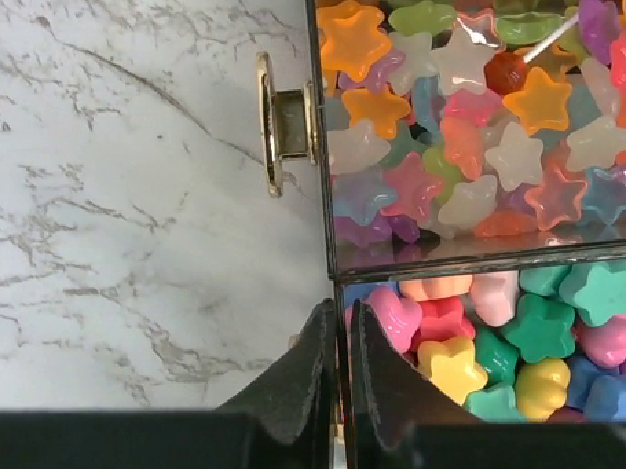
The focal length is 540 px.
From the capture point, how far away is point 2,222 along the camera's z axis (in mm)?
187

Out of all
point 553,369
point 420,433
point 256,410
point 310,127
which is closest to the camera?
point 420,433

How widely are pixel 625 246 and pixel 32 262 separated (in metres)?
0.196

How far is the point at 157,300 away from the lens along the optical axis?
189 millimetres

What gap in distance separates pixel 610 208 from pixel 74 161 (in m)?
0.180

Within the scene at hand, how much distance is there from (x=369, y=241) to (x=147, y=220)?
7.6 cm

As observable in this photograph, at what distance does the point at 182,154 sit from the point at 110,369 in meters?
0.078

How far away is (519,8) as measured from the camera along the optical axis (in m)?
0.173

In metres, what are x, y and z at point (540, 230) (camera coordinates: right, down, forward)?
(0.075, -0.001, 0.174)

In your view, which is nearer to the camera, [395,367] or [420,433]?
[420,433]

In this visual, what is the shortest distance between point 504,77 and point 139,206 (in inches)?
5.05

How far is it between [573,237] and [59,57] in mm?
179

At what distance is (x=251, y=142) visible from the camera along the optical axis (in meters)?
0.187

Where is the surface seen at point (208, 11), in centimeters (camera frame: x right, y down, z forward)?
(-3.5, -7.5, 18.5)

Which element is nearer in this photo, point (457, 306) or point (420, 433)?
point (420, 433)

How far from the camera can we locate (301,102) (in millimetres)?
148

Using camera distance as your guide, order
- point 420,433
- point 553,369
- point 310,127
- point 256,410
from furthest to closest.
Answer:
1. point 553,369
2. point 310,127
3. point 256,410
4. point 420,433

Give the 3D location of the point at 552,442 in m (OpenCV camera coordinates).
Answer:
(0.015, 0.013, 0.032)

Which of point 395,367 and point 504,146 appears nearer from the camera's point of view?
point 395,367

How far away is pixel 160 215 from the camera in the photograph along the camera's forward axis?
0.188m

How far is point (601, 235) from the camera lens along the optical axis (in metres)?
0.171

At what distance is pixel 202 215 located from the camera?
188 mm

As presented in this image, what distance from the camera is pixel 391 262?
0.166 meters
